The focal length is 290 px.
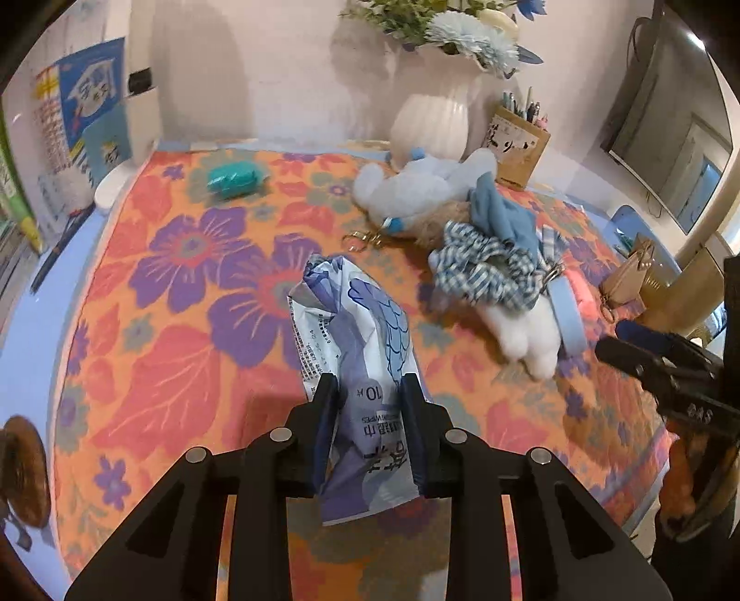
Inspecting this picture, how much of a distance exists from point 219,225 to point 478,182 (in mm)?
208

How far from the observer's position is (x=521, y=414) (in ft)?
0.551

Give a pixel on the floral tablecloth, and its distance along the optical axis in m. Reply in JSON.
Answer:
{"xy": [185, 287], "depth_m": 0.172}

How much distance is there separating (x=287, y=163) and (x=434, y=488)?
325mm

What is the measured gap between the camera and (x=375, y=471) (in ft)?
0.336

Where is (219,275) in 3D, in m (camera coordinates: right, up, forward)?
(-0.106, 0.023, 0.184)

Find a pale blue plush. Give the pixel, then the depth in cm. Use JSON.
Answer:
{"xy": [416, 185], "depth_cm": 20.8}

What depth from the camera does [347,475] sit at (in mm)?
101

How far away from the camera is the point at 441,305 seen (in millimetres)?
198

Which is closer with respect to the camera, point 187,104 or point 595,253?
point 187,104

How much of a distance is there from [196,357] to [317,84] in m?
0.364

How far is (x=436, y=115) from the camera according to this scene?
0.815 feet

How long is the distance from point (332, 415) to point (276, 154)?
309mm

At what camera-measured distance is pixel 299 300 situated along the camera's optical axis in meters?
0.131

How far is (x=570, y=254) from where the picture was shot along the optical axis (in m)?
0.316

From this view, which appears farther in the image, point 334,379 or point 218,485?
point 334,379

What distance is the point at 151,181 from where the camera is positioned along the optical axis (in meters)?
0.207

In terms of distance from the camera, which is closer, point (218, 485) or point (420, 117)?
point (218, 485)

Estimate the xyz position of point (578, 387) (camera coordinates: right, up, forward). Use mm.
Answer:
(186, -70, 191)
